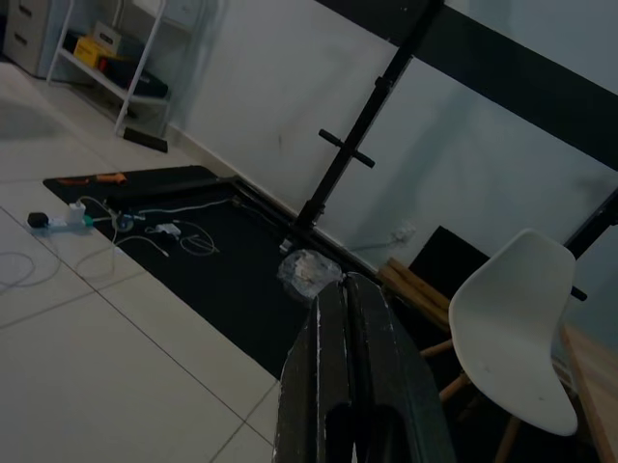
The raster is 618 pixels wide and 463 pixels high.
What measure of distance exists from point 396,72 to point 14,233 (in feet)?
4.418

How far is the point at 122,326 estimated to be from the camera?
3.367 feet

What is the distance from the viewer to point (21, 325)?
89.9cm

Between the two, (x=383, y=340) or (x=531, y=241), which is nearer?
(x=383, y=340)

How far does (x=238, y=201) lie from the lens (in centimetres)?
181.4

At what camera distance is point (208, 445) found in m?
0.901

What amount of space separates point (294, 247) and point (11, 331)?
1.035 meters

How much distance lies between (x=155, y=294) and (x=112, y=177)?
58.8 centimetres

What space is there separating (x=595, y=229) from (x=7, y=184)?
6.700 ft

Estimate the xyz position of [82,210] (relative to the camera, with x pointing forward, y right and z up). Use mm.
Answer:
(1180, -698, 59)

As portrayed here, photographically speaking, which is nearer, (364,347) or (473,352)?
(364,347)

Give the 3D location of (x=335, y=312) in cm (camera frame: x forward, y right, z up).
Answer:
(8.9, 0.5, -1.9)

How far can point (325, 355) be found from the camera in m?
0.075

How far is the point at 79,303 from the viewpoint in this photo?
39.99 inches

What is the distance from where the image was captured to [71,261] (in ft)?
3.626

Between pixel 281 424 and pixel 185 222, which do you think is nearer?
pixel 281 424

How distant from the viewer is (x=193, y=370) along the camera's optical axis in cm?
103.3

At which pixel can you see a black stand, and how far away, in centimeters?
(348,149), 156.4 centimeters
